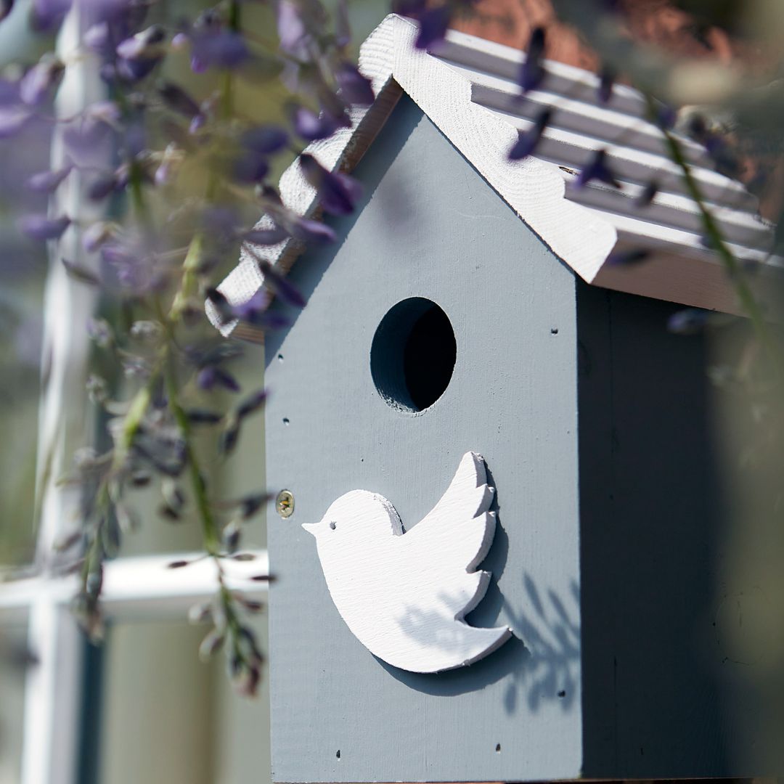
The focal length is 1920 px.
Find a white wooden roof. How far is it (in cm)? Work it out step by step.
Pixel: (544, 176)
Endpoints: (352, 113), (772, 234)
Apparent size = √((772 - 352)² + (234 - 113)²) = 437 px
Actual size ≈ 11.7 cm
Distance from the camera = focal length · actual size / apparent size = 1920 · 11.7 / 437 = 51.4 cm
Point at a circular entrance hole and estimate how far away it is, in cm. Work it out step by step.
Pixel: (413, 354)
Endpoints: (405, 410), (421, 297)
Apparent size = √((421 - 405)² + (410 - 297)²) = 114 px
Actual size ≈ 3.5 cm
Distance from the camera = focal length · actual size / apparent size = 1920 · 3.5 / 114 = 58.9 cm
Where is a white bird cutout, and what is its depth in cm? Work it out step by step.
Pixel: (412, 572)
Endpoints: (385, 499), (431, 671)
Apparent size = √((431 - 385)² + (671 - 499)²) = 178 px
Actual size ≈ 4.8 cm
Distance from the camera = focal length · actual size / apparent size = 1920 · 4.8 / 178 = 51.8 cm
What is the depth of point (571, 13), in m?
0.300
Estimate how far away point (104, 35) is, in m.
0.327
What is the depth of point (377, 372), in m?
0.542
